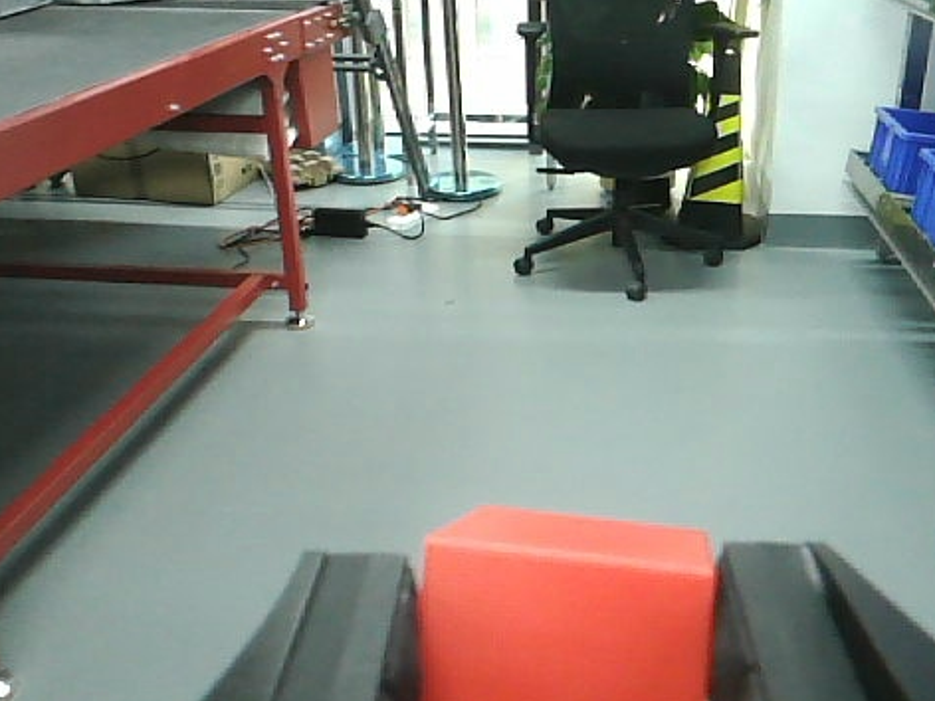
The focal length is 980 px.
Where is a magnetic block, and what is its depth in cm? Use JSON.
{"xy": [563, 624], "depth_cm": 10.3}
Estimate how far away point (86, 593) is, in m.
1.666
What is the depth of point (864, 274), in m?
2.918
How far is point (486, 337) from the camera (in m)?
2.557
